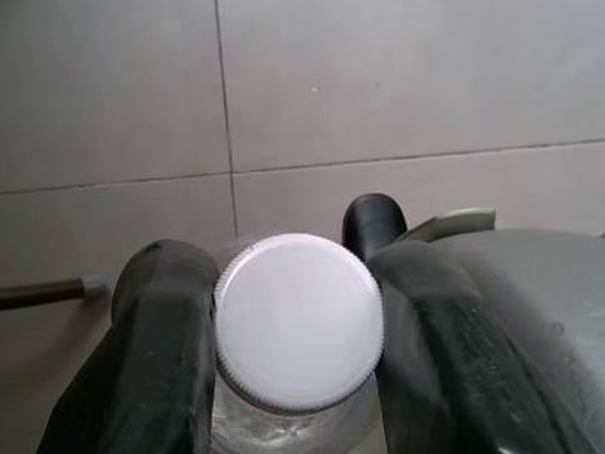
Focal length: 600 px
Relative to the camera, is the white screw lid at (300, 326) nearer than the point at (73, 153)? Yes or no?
Yes
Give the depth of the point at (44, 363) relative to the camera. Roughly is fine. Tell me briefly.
643 mm from the camera.
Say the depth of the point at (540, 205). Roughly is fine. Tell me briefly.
About 658 mm from the camera.
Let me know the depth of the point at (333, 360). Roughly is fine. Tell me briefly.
I'd estimate 86 mm.
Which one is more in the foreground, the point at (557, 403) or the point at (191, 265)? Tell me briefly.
The point at (557, 403) is nearer the lens.
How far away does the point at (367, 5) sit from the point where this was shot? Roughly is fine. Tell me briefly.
Estimated at 637 mm.
